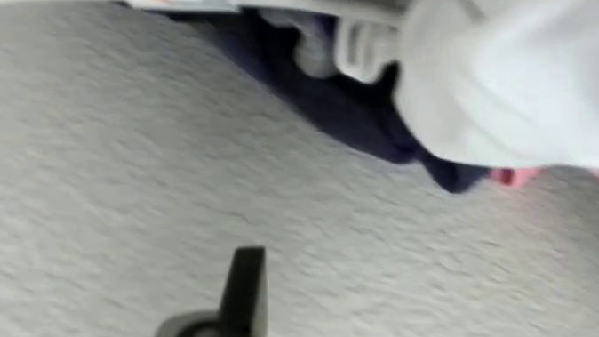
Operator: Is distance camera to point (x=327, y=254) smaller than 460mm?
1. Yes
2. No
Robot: 1
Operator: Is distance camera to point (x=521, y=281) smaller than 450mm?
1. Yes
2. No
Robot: 1
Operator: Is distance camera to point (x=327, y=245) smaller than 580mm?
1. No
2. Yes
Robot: 2
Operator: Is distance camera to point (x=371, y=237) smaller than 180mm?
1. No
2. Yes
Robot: 1
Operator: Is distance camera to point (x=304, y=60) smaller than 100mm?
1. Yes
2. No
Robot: 2
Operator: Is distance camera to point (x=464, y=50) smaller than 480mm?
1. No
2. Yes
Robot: 2
